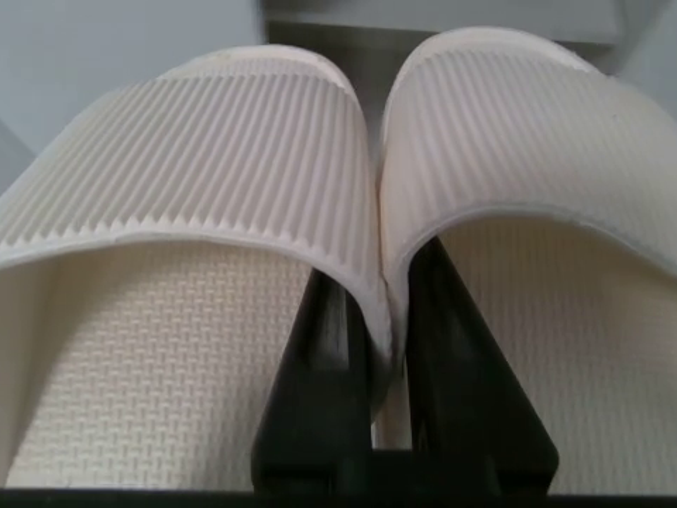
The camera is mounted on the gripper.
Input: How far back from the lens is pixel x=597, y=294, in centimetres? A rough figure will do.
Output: 13 cm.
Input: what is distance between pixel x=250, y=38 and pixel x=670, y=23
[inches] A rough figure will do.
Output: 10 in.
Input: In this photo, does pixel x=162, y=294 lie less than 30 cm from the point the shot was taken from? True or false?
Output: True.
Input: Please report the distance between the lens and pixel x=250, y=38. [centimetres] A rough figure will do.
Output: 31 cm.
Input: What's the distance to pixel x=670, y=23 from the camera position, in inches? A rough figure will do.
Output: 10 in.
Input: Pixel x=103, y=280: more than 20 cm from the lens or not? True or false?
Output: False.
